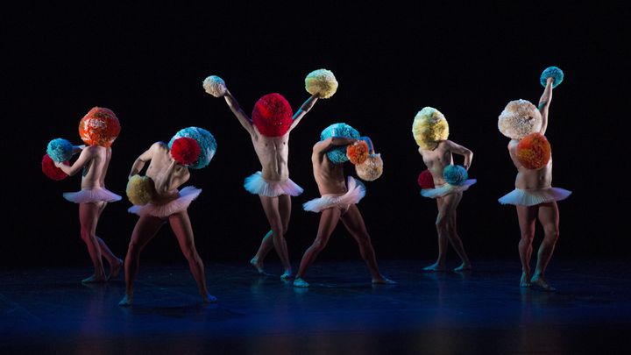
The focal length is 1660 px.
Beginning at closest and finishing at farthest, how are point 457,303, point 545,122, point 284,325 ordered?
point 284,325
point 457,303
point 545,122

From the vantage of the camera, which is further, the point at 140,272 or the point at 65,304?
the point at 140,272

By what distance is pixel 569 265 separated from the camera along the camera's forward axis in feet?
57.8

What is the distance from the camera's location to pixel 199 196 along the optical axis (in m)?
20.4

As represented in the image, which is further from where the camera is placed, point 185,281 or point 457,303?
point 185,281

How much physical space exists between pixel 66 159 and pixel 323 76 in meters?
2.57

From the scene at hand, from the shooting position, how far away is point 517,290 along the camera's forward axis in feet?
43.2

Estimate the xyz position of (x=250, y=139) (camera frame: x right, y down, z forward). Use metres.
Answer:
(-0.82, -0.47, 20.75)

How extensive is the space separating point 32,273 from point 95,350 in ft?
27.3

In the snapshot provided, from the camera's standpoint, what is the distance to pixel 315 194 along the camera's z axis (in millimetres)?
21203

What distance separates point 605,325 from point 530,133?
11.8ft

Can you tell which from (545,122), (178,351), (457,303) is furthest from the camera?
(545,122)

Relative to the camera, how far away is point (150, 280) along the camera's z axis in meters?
15.0

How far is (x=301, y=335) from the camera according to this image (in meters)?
9.11

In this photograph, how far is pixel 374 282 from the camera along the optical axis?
46.6 ft

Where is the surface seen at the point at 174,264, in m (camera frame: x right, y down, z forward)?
(-1.57, 0.97, 18.52)

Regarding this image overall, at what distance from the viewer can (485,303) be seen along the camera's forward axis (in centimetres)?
1162

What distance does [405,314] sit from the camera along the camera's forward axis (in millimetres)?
10656

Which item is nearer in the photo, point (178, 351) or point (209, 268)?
point (178, 351)

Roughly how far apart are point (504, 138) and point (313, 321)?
42.0ft

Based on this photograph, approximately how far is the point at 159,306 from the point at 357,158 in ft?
7.19

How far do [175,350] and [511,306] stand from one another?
3651mm

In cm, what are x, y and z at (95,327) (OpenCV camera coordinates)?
(-128, 87, 964)
